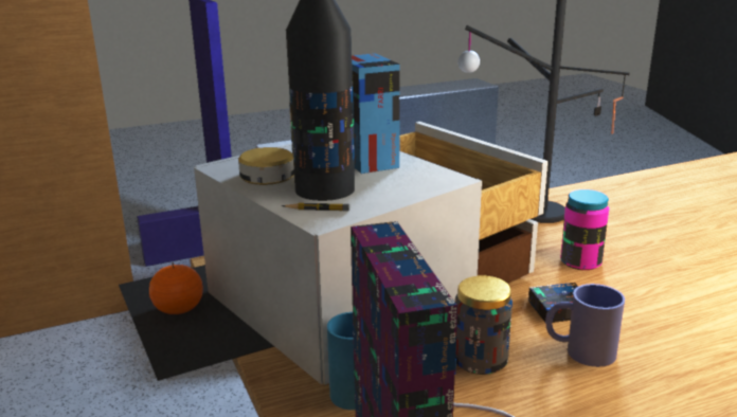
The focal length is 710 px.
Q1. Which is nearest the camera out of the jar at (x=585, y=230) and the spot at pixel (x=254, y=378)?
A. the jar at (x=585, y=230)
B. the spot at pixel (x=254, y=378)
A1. B. the spot at pixel (x=254, y=378)

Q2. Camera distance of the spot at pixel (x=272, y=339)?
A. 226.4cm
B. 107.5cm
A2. B. 107.5cm

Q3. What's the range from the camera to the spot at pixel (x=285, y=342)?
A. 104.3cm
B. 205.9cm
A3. A. 104.3cm

